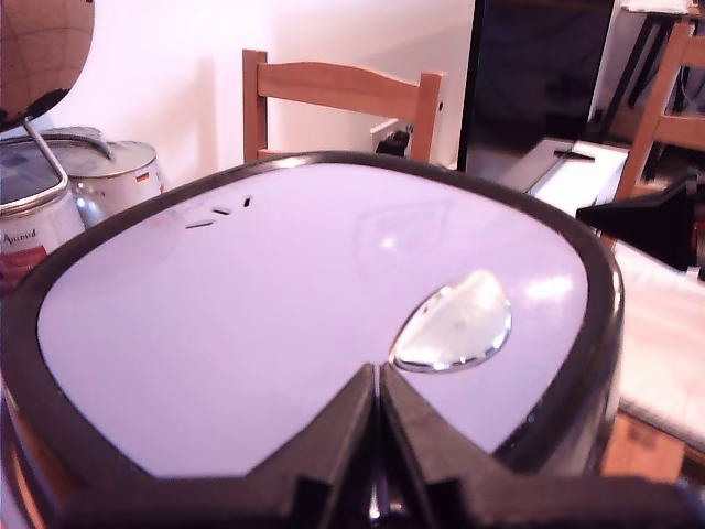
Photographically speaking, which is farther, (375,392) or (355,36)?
(355,36)

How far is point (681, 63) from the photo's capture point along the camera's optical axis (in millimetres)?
830

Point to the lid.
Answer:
(274, 321)

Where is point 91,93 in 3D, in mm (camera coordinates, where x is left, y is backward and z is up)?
(344, -652, 222)

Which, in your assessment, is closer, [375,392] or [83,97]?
[375,392]

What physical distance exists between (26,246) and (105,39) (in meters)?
0.338

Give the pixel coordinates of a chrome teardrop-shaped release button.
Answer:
(453, 323)

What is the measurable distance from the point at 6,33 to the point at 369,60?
86.3cm

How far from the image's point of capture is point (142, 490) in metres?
0.057

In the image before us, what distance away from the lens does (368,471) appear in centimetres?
11.0

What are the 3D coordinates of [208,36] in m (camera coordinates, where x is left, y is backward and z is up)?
(0.226, -0.766, 0.346)

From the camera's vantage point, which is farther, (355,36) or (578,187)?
(578,187)

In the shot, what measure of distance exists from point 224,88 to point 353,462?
2.714 ft

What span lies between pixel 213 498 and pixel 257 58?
0.779 m

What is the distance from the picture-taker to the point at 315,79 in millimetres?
701

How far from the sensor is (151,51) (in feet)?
2.294

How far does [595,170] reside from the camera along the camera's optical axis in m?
1.427

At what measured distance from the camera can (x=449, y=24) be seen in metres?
1.384

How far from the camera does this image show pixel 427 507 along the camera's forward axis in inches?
2.89
